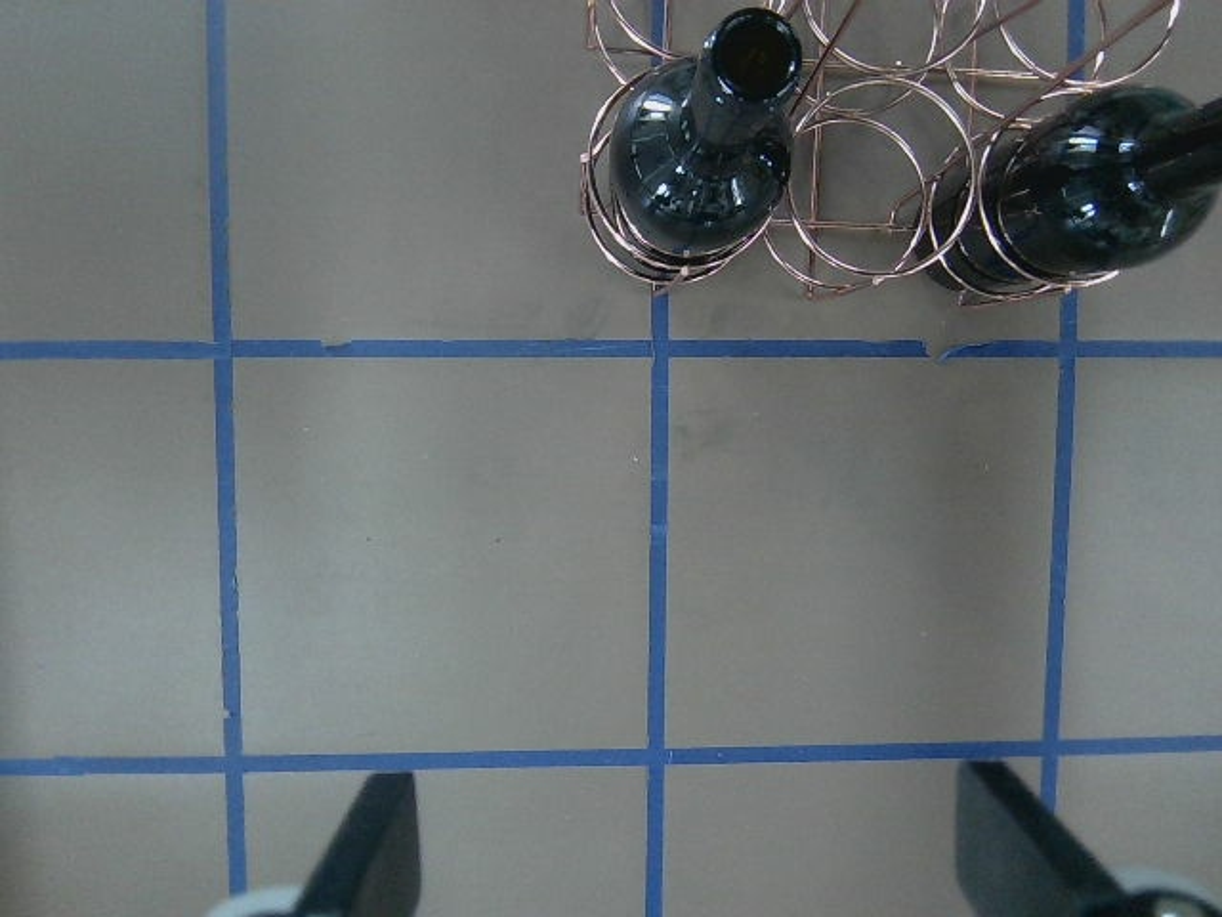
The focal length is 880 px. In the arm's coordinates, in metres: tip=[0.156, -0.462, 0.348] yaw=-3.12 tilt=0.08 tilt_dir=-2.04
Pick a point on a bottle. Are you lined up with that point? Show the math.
Bottle: pixel (701, 138)
Where the gripper would land: (617, 544)
Offset right in the picture ≈ 0.024 m
Offset up in the picture ≈ 0.162 m
Picture right, in the arm's axes = (cos(yaw), sin(yaw)) = (cos(-3.12), sin(-3.12)) = (-1.000, -0.022)
Picture up, in the arm's axes = (-sin(yaw), cos(yaw)) = (0.022, -1.000)
Move = offset right × picture right + offset up × picture up = 0.024 × (-1.000, -0.022) + 0.162 × (0.022, -1.000) = (-0.020, -0.163) m
Goal = tip + move = (0.156, -0.462) + (-0.020, -0.163) = (0.136, -0.625) m
Length of the move = √((-0.020)² + (-0.163)²) = 0.164 m
Lined up (within 0.02 m)? 0.164 ≥ 0.02, so no
